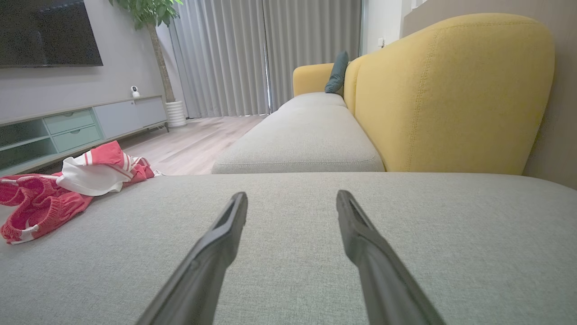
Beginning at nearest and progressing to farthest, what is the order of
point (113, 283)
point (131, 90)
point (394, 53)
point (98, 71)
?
point (113, 283) < point (394, 53) < point (98, 71) < point (131, 90)

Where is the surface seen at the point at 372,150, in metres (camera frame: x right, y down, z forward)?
(0.266, -0.094, 0.706)

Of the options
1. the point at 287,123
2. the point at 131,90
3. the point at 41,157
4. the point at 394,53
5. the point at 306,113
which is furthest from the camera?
the point at 131,90

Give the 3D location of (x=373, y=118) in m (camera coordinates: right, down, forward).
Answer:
(0.335, -0.246, 0.872)

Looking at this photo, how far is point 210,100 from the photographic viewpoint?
3922mm

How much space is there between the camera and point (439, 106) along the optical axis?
49.9cm

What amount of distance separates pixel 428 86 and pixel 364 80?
31.48 inches

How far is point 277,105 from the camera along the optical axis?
3806 millimetres

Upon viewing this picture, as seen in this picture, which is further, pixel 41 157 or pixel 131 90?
pixel 131 90

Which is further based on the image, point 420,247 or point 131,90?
point 131,90

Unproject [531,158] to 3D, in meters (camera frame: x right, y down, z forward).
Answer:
(0.597, -0.054, 0.519)

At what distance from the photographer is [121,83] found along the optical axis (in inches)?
107.40

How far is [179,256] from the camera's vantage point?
0.272 m

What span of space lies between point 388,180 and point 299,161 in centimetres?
30.6

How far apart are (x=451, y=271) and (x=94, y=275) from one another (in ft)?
1.322

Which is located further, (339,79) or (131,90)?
(131,90)

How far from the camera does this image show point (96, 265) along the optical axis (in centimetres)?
27.3

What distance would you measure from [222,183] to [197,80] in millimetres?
4034

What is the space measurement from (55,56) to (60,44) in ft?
0.445

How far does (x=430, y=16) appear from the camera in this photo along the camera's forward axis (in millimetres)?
1077

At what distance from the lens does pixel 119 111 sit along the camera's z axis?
231.1 cm

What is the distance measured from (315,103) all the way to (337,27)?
231.7 centimetres

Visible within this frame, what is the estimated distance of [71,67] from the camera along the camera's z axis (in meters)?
2.145
